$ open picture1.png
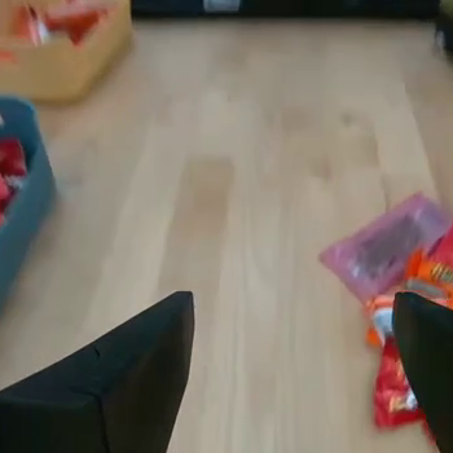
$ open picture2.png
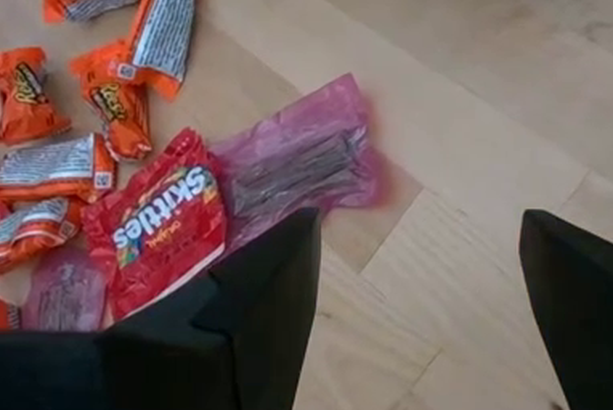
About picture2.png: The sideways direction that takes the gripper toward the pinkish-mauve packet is left.
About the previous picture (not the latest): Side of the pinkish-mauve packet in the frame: right.
